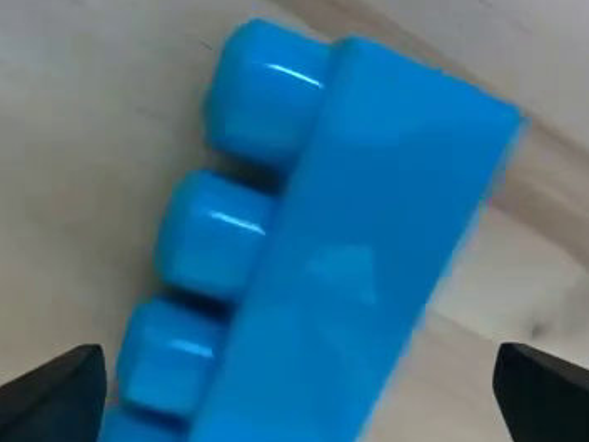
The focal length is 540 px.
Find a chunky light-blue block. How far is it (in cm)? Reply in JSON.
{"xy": [382, 135], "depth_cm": 10.0}
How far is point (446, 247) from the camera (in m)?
0.11
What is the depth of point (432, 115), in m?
0.10
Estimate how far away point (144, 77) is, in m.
0.12
